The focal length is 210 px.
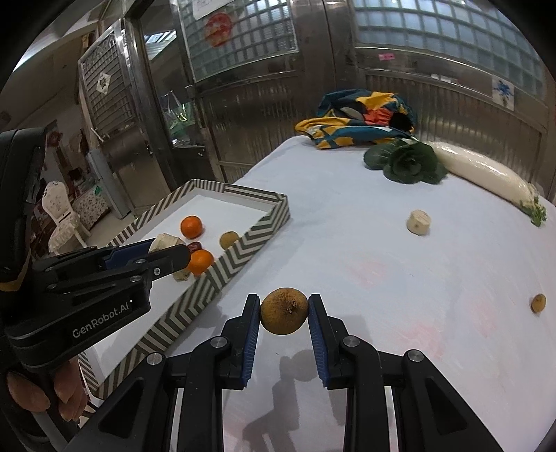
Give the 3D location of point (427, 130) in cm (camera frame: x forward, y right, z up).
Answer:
(45.8, 44.3, 34.8)

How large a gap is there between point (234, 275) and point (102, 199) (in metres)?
3.401

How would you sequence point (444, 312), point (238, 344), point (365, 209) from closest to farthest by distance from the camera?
1. point (238, 344)
2. point (444, 312)
3. point (365, 209)

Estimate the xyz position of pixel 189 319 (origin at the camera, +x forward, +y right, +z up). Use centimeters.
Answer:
(19.6, -9.1, -7.3)

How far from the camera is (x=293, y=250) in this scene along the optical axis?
25.6cm

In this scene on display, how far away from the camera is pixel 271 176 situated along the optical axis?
412 millimetres

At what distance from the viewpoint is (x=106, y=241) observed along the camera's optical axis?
1.935 m

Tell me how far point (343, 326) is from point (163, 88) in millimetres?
1980

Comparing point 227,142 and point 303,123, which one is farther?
point 227,142

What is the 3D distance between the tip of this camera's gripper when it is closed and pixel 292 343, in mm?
67

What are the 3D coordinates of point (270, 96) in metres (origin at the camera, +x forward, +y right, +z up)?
(0.693, -0.035, 0.592)

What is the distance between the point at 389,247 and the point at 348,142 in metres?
0.349

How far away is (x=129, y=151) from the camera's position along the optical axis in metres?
1.542

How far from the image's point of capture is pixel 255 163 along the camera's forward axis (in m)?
1.012

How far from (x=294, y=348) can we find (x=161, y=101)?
2.015m

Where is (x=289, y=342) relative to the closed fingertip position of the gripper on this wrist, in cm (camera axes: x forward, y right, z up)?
(4.7, 0.8, -4.7)

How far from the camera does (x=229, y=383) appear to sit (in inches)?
2.55

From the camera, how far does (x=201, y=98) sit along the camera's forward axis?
2.909ft

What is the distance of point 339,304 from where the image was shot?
195 millimetres

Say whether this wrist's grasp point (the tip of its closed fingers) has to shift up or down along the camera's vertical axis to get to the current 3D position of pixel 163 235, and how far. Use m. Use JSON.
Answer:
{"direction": "up", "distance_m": 0.046}

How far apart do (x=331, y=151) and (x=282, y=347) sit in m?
0.454

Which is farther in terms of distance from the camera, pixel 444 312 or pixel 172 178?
pixel 172 178

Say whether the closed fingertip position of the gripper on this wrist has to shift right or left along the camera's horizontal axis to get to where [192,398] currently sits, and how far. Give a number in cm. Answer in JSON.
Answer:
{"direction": "left", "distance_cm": 2.7}

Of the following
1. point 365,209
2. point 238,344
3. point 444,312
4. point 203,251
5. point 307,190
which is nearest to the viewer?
point 238,344

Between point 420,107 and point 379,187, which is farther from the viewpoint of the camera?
point 420,107

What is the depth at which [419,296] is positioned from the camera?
0.591 ft

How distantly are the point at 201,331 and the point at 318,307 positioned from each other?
143mm
